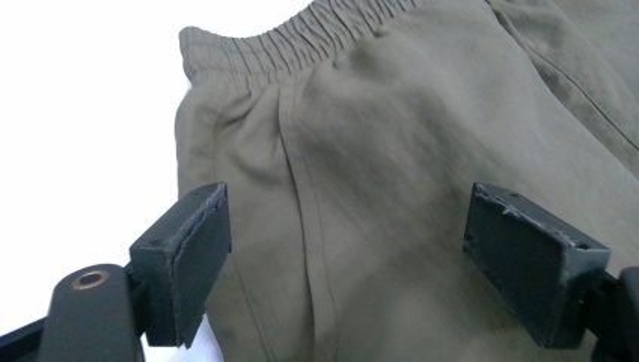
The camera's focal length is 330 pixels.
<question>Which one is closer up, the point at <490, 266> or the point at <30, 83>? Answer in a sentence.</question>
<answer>Checking the point at <490, 266> against the point at <30, 83>, the one with less depth is the point at <490, 266>.</answer>
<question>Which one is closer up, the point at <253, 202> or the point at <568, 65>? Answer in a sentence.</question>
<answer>Checking the point at <253, 202> against the point at <568, 65>, the one with less depth is the point at <253, 202>.</answer>
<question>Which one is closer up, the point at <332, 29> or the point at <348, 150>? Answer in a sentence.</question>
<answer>Checking the point at <332, 29> against the point at <348, 150>, the one with less depth is the point at <348, 150>.</answer>
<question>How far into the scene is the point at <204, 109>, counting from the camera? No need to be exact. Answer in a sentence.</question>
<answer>Measured from the camera, the point at <204, 109> is 5 in away.</answer>
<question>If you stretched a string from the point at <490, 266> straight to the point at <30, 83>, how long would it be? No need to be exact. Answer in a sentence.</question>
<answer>The direct distance between the point at <490, 266> and the point at <30, 83> works out to 8 in.</answer>
